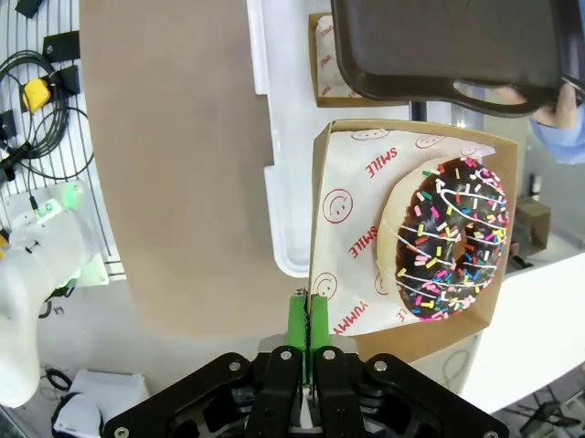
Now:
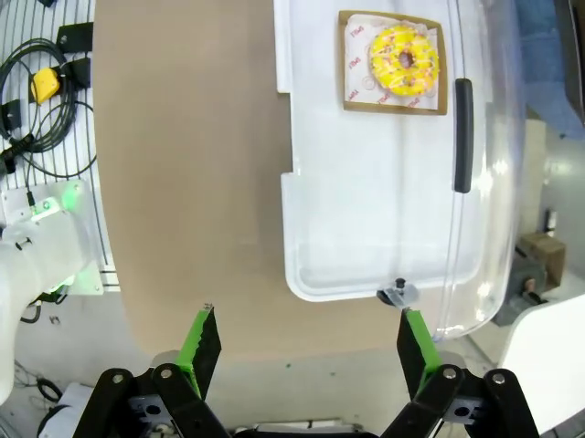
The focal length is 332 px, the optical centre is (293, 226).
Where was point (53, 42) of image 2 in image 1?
[39, 53]
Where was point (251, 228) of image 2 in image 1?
[241, 216]
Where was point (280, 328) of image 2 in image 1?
[272, 303]
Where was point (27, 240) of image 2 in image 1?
[36, 243]
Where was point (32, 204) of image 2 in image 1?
[35, 208]
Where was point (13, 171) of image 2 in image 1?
[13, 178]
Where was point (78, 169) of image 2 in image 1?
[75, 170]
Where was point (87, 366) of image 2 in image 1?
[95, 352]
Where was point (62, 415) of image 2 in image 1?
[74, 403]
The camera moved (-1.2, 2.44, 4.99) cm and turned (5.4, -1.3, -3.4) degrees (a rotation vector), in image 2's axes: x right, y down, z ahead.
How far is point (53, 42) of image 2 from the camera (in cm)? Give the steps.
In image 1: (39, 53)
Lens distortion: too large to triangulate
Depth by eye ~ 44.9 cm
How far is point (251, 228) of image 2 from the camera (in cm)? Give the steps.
In image 1: (241, 216)
Lens distortion: small
With the camera's turn undone = (241, 216) rotated by (-5.4, 1.3, 3.4) degrees = (248, 244)
Disparity in y = 244 - 228 = 16 px
Pixels from centre = 244 - 226 = 18 px
Depth = (focal length * move down - pixels from centre * move ahead) / disparity = (332 * 2.44 - 18 * 4.99) / 16 = (810.08 - 89.82) / 16 = 720.26 / 16 = 45.0 cm
